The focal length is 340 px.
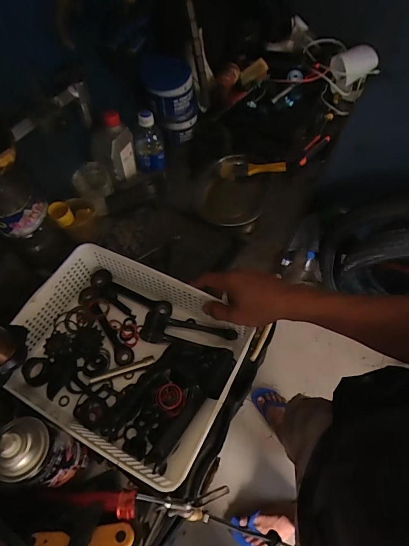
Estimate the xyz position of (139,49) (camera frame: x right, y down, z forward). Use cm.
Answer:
(-12.3, -42.4, 65.5)

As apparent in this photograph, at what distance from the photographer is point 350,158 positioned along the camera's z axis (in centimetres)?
119.9

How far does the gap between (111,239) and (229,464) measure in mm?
957

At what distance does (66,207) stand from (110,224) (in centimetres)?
11.4

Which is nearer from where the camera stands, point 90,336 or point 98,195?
point 90,336

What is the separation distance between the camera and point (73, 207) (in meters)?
0.66

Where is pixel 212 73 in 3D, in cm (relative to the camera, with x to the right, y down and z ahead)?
(2.2, -52.1, 90.1)

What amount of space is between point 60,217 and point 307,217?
1.01 m

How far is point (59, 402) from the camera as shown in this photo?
0.52 metres

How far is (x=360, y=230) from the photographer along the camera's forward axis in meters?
1.24

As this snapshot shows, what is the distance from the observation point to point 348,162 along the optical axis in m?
1.21

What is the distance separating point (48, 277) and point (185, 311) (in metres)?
0.24

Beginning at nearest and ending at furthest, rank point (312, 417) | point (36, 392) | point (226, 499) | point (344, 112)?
point (36, 392) → point (312, 417) → point (344, 112) → point (226, 499)

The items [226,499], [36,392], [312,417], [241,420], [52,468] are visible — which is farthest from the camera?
[241,420]

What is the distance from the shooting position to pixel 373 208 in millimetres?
1177

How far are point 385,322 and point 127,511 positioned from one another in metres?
0.40

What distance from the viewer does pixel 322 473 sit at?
45.3 cm

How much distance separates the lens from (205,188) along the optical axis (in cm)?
83.2

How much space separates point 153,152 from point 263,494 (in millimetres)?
1151

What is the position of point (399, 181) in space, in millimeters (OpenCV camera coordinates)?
(766, -360, 1355)

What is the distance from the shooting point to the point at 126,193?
0.72 m

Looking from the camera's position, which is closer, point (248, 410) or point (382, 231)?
point (382, 231)
